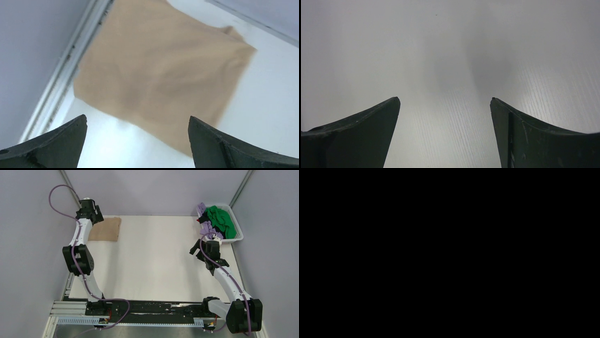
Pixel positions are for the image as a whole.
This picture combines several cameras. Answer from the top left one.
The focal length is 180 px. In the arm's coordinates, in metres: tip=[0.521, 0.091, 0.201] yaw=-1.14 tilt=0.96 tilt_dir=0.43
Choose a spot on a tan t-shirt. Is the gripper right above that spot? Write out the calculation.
Tan t-shirt: at (158, 73)
Going straight down, the gripper lands at: (137, 114)
Gap right in the picture ≈ 0.039 m
Gap up in the picture ≈ 0.078 m
Picture right, in the arm's axes = (cos(yaw), sin(yaw)) = (cos(-1.14), sin(-1.14)) = (0.418, -0.909)
Picture up, in the arm's axes = (-sin(yaw), cos(yaw)) = (0.909, 0.418)
Move = gap right × picture right + gap up × picture up = 0.039 × (0.418, -0.909) + 0.078 × (0.909, 0.418) = (0.087, -0.003) m
Goal = tip + move = (0.521, 0.091) + (0.087, -0.003) = (0.608, 0.088) m
Distance to move = √(0.087² + (-0.003)²) = 0.087 m
Lined up (within 0.02 m)? 0.087 ≥ 0.02, so no
